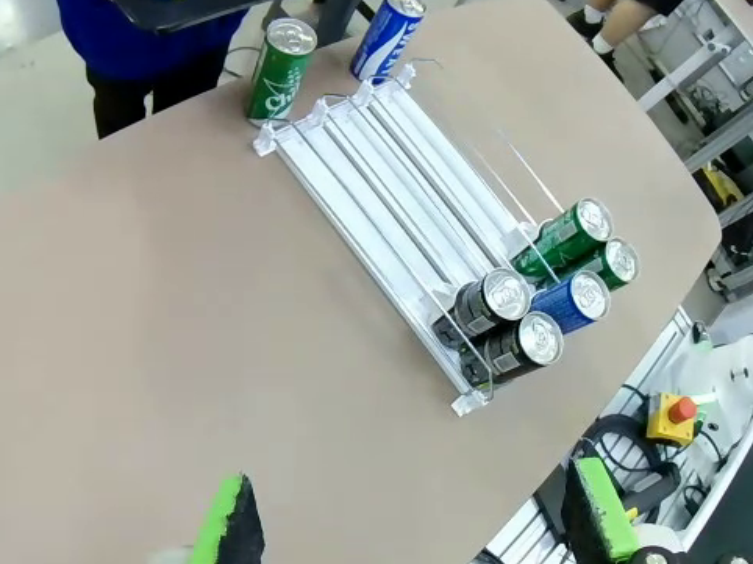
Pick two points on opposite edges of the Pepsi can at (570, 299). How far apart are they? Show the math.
True size ≈ 4.8 cm
Edges: (561, 282), (584, 325)
Size in pixels = √((584 − 561)² + (325 − 282)²) = 49 px
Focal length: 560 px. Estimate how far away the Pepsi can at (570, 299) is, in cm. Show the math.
Depth = focal length × true size / size in pixels = 560 × 4.8 / 49 = 54.9 cm
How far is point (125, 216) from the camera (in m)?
0.527
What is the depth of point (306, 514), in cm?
52.0
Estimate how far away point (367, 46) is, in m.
0.634
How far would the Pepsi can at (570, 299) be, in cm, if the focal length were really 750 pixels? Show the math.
Depth = focal length × true size / size in pixels = 750 × 4.8 / 49 = 73.5 cm
